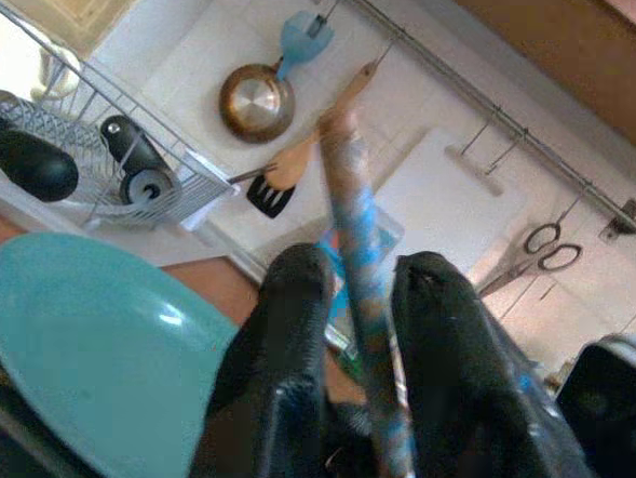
Which of the surface at (x=181, y=344) and the surface at (x=311, y=110) is at the greater distance from the camera?
Answer:
Comparing how far the surface at (x=181, y=344) and the surface at (x=311, y=110) are from the camera, the farther is the surface at (x=311, y=110).
What distance is the surface at (x=488, y=284) from the camera at?
Answer:
The range from the camera to the surface at (x=488, y=284) is 81.7 centimetres.
Camera distance of the surface at (x=295, y=8)?
Answer:
From where the picture was taken, the surface at (x=295, y=8) is about 81.1 centimetres away.
Depth to the surface at (x=545, y=200), please.
Answer:
Along the camera's viewing axis, the surface at (x=545, y=200) is 80.8 centimetres out.
I'd like the distance from the camera to the surface at (x=92, y=20).
Answer:
The surface at (x=92, y=20) appears at a camera distance of 62.6 centimetres.
I want to know how far the surface at (x=414, y=234) is from the camera.
Answer:
The surface at (x=414, y=234) appears at a camera distance of 81.0 centimetres.
